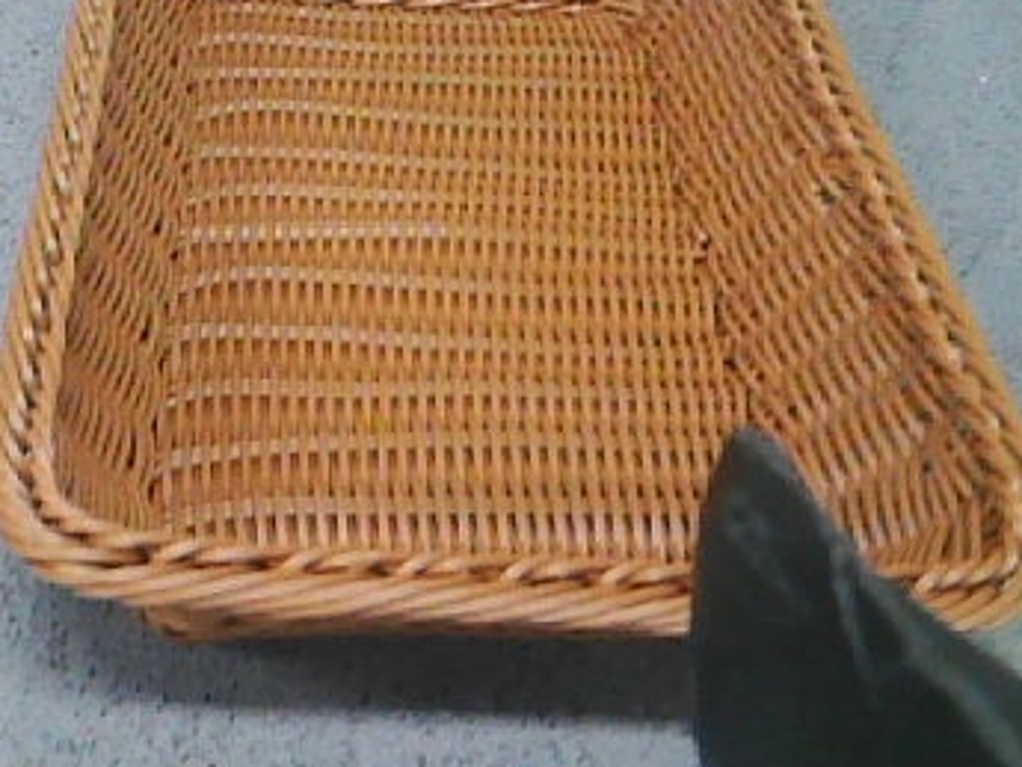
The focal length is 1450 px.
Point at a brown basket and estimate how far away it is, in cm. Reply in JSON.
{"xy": [466, 188], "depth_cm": 47.9}
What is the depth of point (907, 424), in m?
0.368
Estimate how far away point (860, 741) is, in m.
0.090
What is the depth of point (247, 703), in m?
0.347
